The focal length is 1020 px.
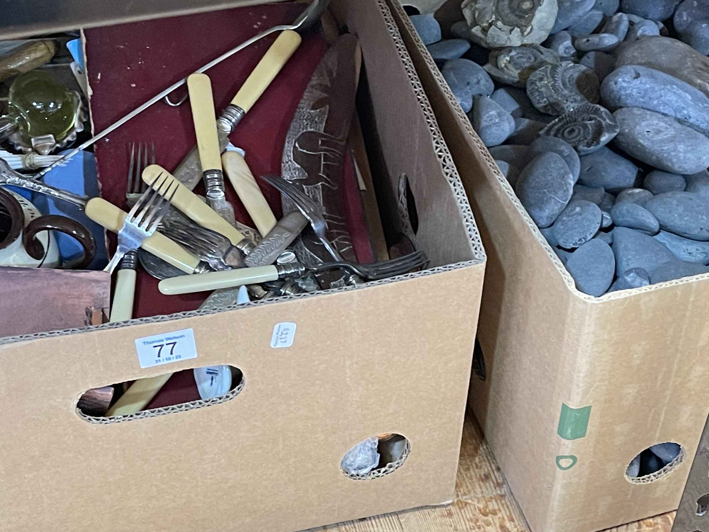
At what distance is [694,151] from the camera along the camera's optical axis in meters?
0.95

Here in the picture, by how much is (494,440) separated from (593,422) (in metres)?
0.18

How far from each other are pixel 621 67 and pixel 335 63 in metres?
0.29

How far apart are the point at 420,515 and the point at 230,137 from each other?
1.39ft

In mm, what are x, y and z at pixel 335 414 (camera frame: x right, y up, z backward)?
(-16, -126, -863)

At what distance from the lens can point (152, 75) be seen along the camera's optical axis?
1071 millimetres

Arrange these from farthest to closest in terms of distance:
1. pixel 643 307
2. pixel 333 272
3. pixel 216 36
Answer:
pixel 216 36 > pixel 333 272 > pixel 643 307

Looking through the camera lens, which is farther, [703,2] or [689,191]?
[703,2]

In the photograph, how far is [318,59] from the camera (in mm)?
1094

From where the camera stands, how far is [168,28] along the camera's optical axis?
43.8 inches

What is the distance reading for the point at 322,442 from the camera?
0.88 meters

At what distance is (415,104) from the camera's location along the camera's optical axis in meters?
0.91

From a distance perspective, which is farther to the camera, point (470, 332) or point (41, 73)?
point (41, 73)

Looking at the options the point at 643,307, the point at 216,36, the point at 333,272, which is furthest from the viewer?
the point at 216,36

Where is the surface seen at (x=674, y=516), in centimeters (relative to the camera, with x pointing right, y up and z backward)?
(30, -24, -95)

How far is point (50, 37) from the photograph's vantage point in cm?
112

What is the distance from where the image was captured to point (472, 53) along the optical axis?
114 cm

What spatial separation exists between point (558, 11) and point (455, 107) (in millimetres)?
302

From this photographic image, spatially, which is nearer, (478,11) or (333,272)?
(333,272)

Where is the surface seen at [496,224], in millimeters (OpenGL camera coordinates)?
(123, 36, -882)

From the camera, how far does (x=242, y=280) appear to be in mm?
875

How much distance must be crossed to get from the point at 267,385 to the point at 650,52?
0.55 m

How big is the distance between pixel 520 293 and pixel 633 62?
0.34m
